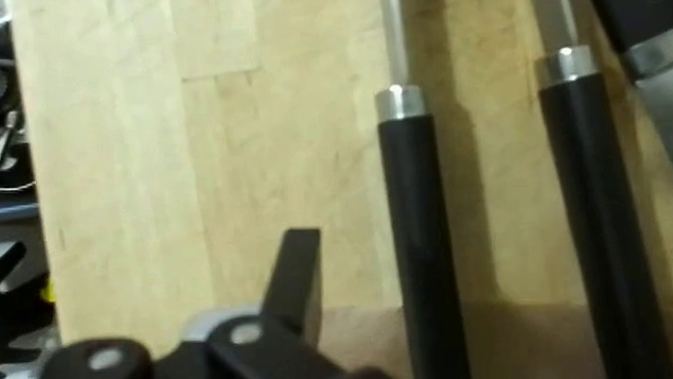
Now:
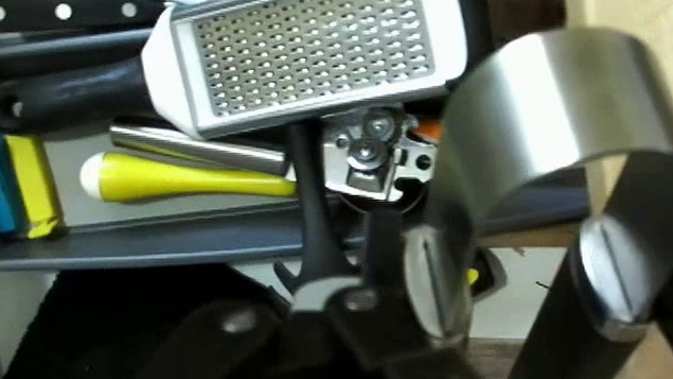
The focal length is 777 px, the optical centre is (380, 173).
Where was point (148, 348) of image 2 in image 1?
out of view
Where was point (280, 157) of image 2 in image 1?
out of view
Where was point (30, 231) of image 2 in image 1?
out of view
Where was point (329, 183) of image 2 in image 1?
out of view
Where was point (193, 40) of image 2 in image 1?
out of view
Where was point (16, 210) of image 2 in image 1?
out of view
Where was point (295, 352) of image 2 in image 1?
on the gripper
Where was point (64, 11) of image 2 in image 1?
out of view
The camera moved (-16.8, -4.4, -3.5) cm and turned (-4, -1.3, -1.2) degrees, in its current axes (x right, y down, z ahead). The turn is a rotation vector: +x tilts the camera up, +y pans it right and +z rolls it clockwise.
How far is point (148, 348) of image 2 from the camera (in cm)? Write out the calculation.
Same point in image 1: out of view, so can't triangulate
Estimated depth: about 40.8 cm
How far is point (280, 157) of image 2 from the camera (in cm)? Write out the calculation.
Same point in image 1: out of view, so can't triangulate
Estimated depth: about 39.5 cm
